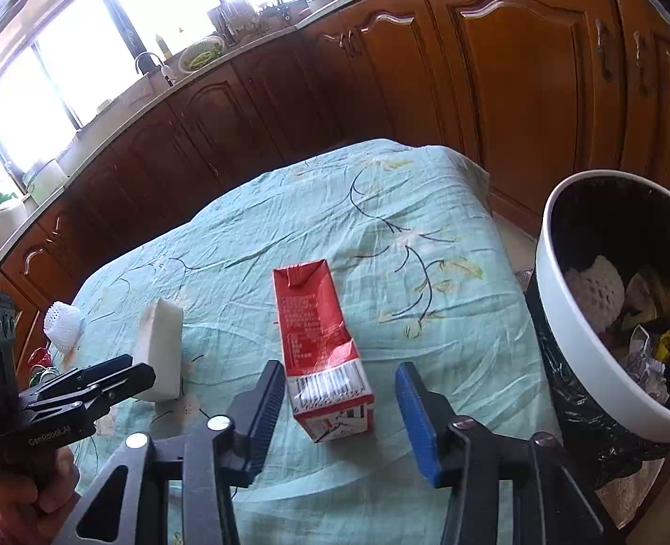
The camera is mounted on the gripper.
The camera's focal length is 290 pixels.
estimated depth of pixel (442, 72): 604 mm.
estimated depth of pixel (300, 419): 103 mm.
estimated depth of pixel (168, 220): 1372 mm.
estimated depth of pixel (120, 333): 290 mm.
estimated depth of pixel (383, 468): 115 mm.
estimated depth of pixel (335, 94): 1254 mm.
